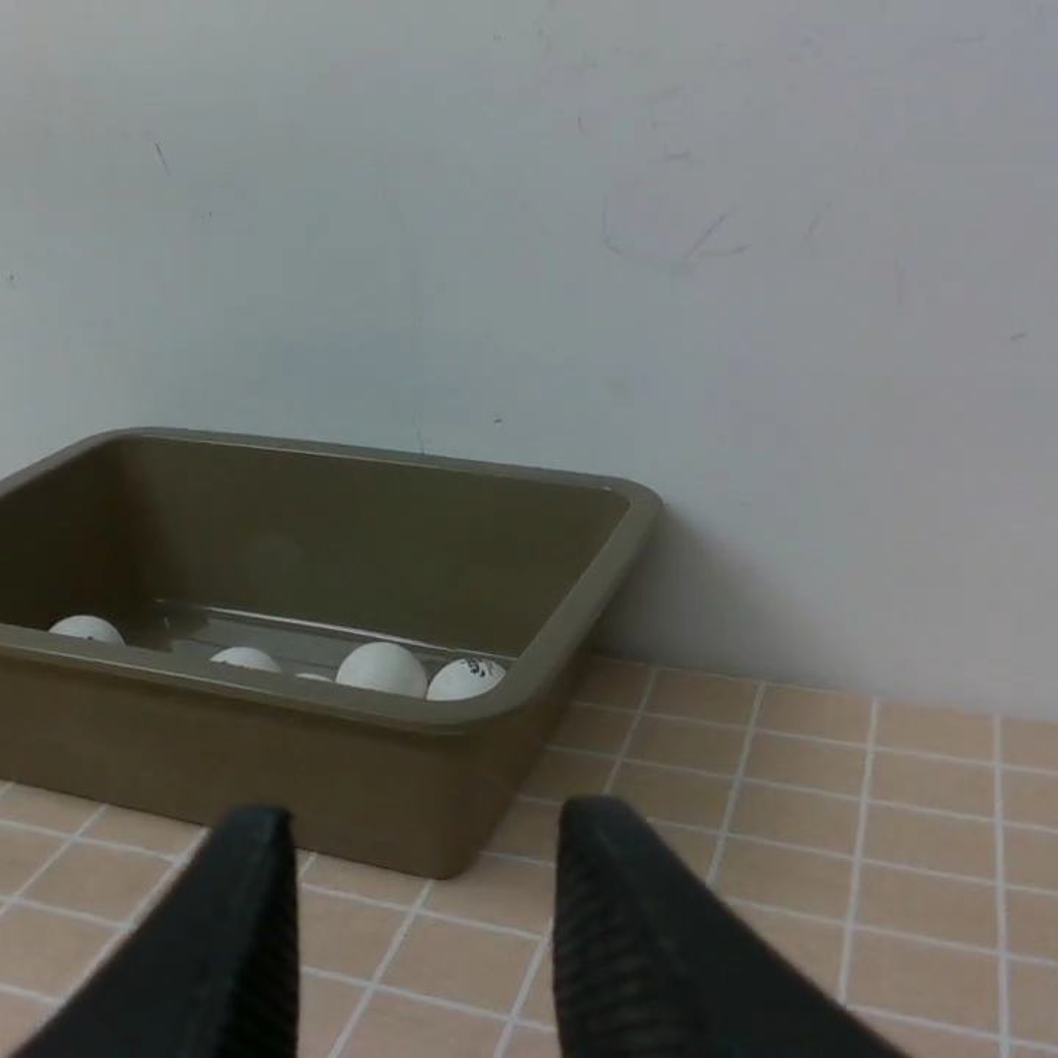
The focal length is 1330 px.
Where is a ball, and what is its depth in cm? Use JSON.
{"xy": [382, 663], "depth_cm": 56.4}
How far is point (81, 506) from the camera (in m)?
0.672
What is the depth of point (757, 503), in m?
0.586
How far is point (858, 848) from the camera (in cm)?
49.5
